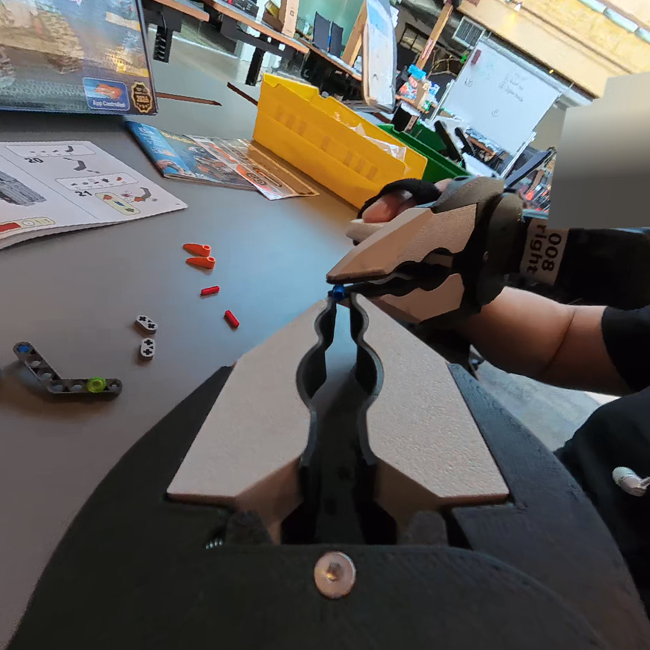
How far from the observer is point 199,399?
3.44 inches

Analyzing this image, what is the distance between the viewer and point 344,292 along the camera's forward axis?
0.510 ft

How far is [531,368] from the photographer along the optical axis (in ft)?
1.38

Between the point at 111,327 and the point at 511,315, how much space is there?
388 mm

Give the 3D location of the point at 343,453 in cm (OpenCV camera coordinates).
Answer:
(1.1, 7.6, 20.5)

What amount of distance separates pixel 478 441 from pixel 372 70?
1.53 metres

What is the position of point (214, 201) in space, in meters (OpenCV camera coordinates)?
(-0.125, -0.142, 0.412)

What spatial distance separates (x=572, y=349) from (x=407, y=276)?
1.000 feet

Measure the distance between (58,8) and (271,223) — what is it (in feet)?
0.85

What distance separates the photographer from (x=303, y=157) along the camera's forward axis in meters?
0.61

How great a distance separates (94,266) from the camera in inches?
10.27

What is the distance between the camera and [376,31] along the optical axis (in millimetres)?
1262

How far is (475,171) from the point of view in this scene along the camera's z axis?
198.5 cm

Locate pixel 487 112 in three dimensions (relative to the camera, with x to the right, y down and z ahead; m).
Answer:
(1.602, -2.078, 3.371)

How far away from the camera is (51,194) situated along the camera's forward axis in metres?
0.29

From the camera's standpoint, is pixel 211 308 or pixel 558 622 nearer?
pixel 558 622

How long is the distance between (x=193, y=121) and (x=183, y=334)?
18.73 inches

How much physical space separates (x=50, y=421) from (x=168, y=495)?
0.494ft

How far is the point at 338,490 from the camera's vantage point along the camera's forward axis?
186mm
